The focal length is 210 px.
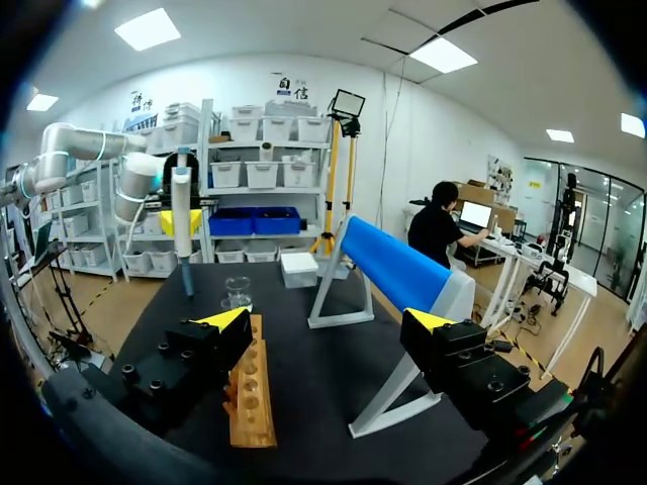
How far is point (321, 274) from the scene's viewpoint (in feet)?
2.158

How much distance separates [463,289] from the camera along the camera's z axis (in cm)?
15.4

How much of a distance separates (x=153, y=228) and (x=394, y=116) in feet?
10.272

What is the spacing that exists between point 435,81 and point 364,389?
11.056 feet

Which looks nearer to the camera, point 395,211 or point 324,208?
point 324,208

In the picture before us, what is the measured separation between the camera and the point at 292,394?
0.947 feet

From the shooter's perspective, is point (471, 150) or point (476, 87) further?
point (471, 150)

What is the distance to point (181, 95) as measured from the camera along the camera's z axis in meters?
1.657

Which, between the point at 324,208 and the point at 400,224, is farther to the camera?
the point at 400,224

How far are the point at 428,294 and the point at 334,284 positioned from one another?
0.503 meters

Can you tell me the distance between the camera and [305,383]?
0.315 m

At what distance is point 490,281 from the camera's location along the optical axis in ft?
7.195

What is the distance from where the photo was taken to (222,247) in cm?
205.0

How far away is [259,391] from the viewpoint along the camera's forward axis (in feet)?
0.703

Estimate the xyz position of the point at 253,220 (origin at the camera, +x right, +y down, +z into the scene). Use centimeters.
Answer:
(-66.6, -13.6, 182.7)

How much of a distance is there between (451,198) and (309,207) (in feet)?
5.166

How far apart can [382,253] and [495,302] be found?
170.3 centimetres

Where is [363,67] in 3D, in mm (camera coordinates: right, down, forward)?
(462, -2188, 2102)

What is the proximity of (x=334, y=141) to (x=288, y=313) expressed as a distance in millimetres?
1573

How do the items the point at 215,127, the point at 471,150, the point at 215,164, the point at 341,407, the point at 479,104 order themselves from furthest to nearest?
the point at 471,150, the point at 479,104, the point at 215,127, the point at 215,164, the point at 341,407

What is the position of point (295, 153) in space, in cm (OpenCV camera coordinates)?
(-31.4, -81.2, 196.9)

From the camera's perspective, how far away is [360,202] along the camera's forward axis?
8.618ft

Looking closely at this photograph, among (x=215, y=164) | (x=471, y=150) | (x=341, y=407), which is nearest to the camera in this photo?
(x=341, y=407)
